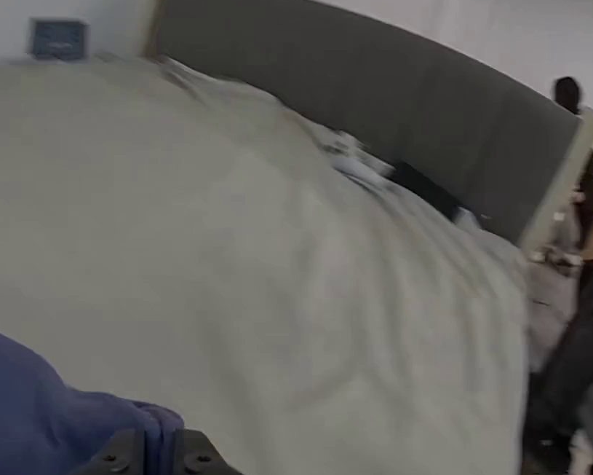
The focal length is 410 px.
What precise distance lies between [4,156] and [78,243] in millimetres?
211

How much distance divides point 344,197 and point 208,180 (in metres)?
0.242

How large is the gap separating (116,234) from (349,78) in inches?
26.44

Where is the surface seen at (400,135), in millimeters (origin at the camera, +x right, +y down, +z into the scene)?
(225, -208, 852)

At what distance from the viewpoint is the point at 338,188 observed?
723 millimetres

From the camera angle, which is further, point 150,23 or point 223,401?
point 150,23

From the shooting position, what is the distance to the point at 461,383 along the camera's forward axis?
1.388ft

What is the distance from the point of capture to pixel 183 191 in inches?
20.24

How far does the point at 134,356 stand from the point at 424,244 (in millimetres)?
516

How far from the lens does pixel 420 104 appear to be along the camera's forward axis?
826 mm

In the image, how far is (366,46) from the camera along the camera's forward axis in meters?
0.850

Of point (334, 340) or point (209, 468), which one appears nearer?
point (209, 468)

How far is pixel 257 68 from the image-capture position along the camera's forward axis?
3.173ft

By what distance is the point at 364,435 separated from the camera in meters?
0.313

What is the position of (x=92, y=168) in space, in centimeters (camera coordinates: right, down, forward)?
(-25.8, -9.2, 48.0)

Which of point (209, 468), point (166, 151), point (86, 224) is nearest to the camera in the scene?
point (209, 468)

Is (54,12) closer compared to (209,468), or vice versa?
(209,468)

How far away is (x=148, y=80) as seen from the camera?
36.49 inches

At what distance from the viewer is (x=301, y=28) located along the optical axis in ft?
2.963

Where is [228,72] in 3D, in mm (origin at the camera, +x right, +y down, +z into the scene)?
(-154, -424, 1005)

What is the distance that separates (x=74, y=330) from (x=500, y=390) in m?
0.458

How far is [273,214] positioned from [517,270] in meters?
0.514

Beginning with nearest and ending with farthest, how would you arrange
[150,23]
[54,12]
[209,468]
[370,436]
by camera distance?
[209,468]
[370,436]
[54,12]
[150,23]
